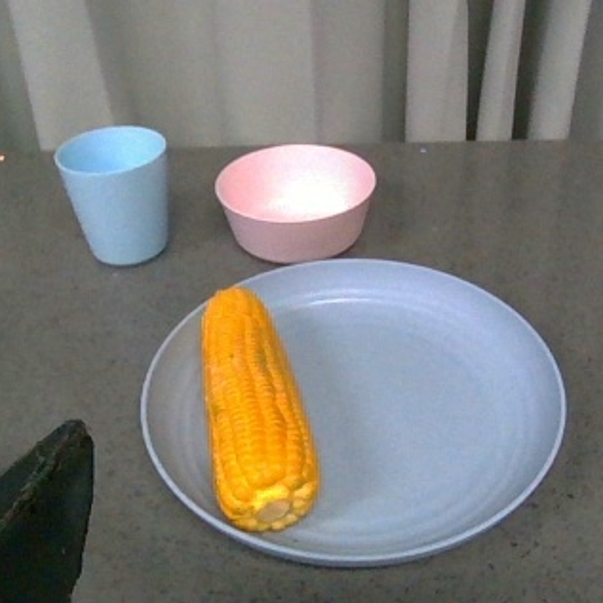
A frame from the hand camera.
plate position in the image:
436,394
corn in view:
yes
